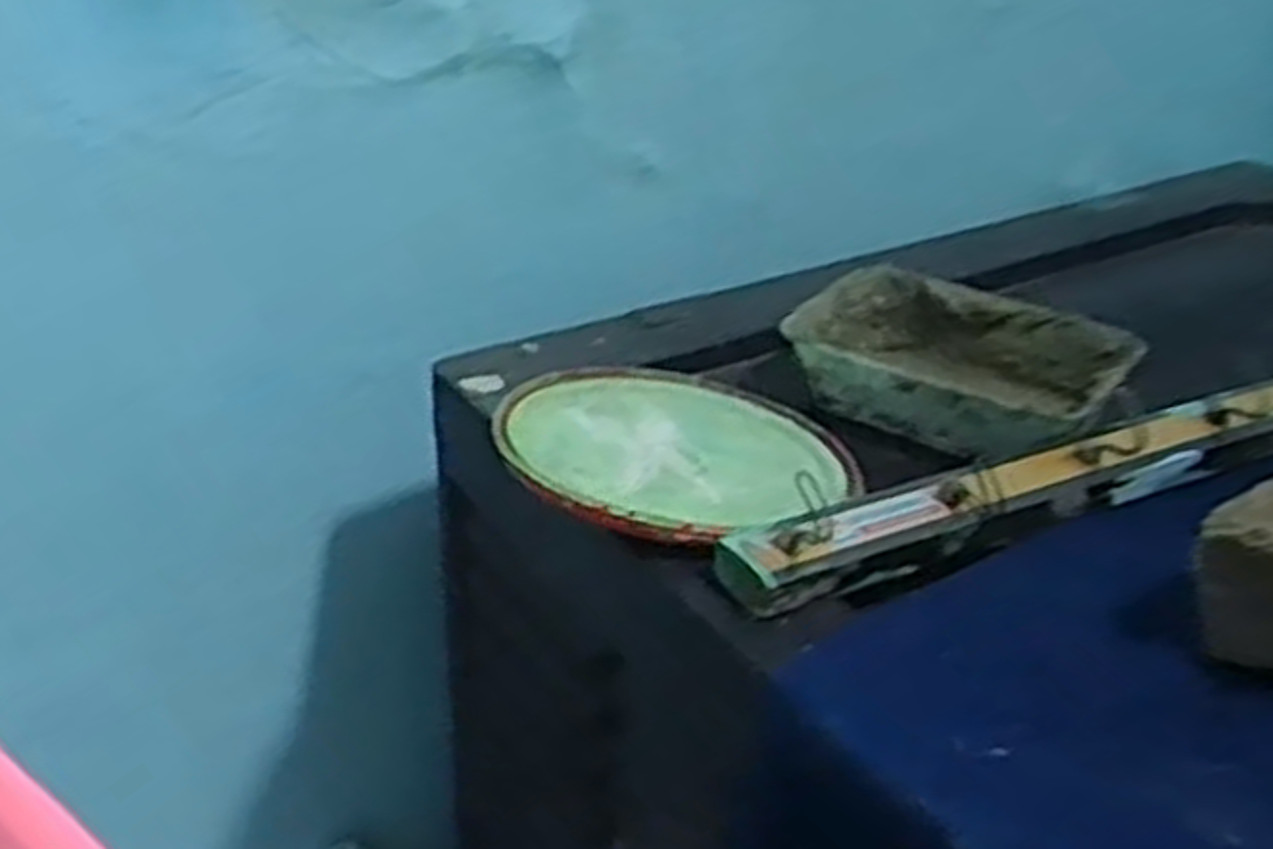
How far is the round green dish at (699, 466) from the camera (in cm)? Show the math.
Edges: (491, 425), (864, 492)
Actual span: about 18.4 cm
Span in pixels = sqrt((864 - 491)^2 + (492 - 425)^2) = 379 px
Focal length: about 1460 px
Depth = focal length * actual span / span in pixels = 1460 * 18.4 / 379 = 70.9 cm
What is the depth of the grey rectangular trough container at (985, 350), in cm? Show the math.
Edges: (779, 322), (1103, 408)
Actual span: about 17.6 cm
Span in pixels = sqrt((1103 - 779)^2 + (408 - 322)^2) = 335 px
Depth = focal length * actual span / span in pixels = 1460 * 17.6 / 335 = 76.7 cm
